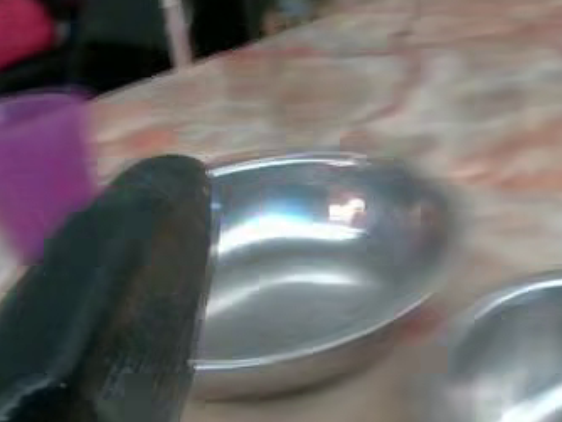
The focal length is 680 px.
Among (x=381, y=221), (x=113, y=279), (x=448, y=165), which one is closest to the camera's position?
(x=113, y=279)

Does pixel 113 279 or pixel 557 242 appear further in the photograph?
pixel 557 242

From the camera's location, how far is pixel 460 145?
43.6cm

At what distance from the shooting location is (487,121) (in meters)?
0.47

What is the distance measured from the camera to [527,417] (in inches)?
7.63

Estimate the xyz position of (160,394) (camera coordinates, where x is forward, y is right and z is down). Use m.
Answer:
(0.074, -0.013, 0.020)

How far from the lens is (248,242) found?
1.043 feet

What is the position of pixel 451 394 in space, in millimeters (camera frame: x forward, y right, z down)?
(194, 50, 54)

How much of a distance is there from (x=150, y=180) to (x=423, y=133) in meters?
0.40

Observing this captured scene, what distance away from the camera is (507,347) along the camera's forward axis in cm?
20.1

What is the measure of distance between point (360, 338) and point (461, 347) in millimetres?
37

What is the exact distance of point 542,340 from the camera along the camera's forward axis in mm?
202

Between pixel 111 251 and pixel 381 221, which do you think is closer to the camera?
pixel 111 251

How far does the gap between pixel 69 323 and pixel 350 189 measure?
0.817 ft

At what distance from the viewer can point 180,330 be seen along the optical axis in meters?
0.08

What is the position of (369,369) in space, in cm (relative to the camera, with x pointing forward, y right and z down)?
(24.0, 3.2, 5.7)

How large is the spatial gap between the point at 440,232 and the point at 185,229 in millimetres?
199

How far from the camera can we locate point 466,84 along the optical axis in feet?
1.82

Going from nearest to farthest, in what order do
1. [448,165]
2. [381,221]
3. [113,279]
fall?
1. [113,279]
2. [381,221]
3. [448,165]

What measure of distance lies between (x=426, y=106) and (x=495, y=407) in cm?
35.3

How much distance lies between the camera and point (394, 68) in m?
0.63

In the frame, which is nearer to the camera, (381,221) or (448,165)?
(381,221)

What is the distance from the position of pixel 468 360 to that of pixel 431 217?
0.300 feet
